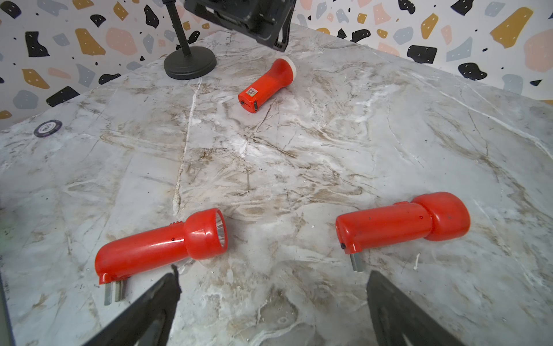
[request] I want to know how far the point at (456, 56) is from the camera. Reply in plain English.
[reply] The depth at the point at (456, 56) is 40.6 centimeters.
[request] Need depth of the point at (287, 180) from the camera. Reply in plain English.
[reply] The point at (287, 180) appears at a camera distance of 26.6 centimeters.
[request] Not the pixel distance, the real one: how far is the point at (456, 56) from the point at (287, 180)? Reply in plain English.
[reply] The point at (287, 180) lies at a distance from the point at (456, 56) of about 45.8 centimeters.
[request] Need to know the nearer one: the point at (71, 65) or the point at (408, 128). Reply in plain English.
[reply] Between the point at (71, 65) and the point at (408, 128), the lens is nearest to the point at (408, 128).
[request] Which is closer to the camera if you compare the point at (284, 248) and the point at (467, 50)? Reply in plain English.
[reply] Depth-wise, of the point at (284, 248) and the point at (467, 50), the nearer is the point at (284, 248).
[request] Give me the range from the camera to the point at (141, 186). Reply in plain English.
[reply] The range from the camera to the point at (141, 186) is 27.0 centimeters.
